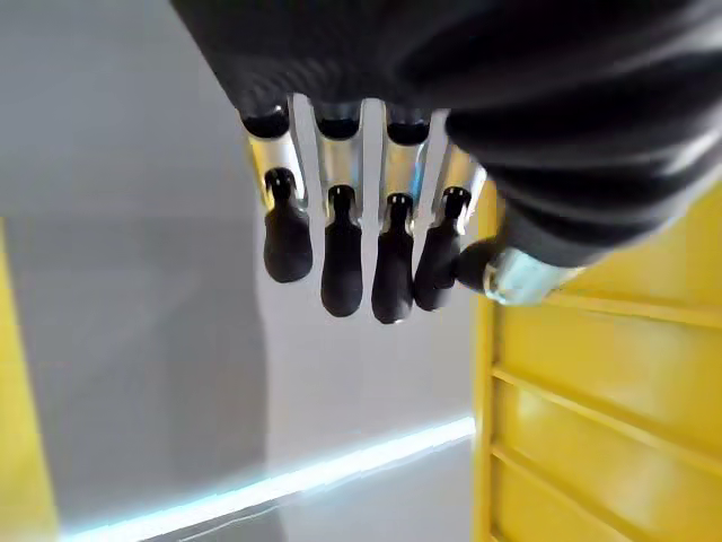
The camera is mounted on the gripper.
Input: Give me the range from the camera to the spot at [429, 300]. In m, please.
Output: 0.141 m
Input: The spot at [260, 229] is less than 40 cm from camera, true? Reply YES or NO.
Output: NO
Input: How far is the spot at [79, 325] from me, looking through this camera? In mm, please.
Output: 641 mm
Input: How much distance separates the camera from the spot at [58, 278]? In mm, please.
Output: 623 mm
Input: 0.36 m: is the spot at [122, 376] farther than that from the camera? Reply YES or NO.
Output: YES
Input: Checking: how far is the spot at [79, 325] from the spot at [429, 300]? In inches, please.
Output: 29.3 in
